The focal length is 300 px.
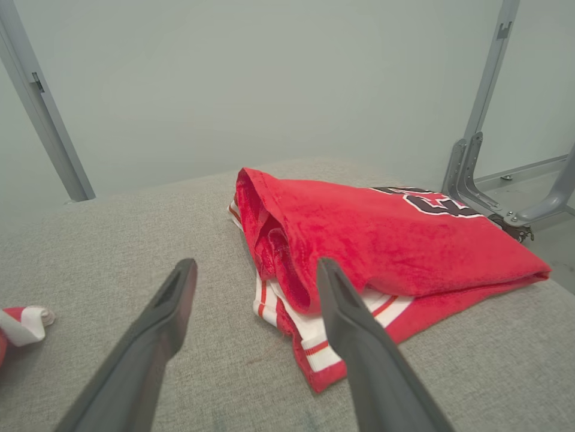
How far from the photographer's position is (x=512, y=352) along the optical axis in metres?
0.185

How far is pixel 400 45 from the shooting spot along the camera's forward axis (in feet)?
2.360

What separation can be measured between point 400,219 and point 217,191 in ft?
0.731

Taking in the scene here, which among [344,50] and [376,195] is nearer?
[376,195]

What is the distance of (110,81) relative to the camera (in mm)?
553

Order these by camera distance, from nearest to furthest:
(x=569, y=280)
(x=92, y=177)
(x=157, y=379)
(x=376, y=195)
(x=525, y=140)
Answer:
(x=157, y=379)
(x=376, y=195)
(x=92, y=177)
(x=569, y=280)
(x=525, y=140)

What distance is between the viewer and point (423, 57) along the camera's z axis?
0.753 metres

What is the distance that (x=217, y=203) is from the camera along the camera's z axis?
0.336 meters

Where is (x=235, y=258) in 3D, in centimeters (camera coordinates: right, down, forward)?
(-4.6, 3.6, 24.8)

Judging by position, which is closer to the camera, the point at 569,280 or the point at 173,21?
the point at 173,21

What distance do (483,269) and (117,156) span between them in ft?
2.204

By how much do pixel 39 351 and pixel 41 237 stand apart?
166 millimetres

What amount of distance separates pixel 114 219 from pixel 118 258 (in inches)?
3.47

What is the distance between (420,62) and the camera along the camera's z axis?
75.7 centimetres

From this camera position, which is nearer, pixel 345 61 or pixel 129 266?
pixel 129 266

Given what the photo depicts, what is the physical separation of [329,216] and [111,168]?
599 mm

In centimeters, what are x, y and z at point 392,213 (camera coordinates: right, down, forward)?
(7.8, -0.2, 23.7)

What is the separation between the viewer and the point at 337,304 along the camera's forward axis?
8.5 cm

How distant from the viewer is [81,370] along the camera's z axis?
0.157 m

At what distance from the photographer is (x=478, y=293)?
0.712 feet

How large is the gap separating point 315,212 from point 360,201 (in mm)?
46

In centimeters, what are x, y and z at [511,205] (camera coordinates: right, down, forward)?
(66.1, -2.9, 95.6)

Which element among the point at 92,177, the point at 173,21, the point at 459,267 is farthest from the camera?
the point at 92,177
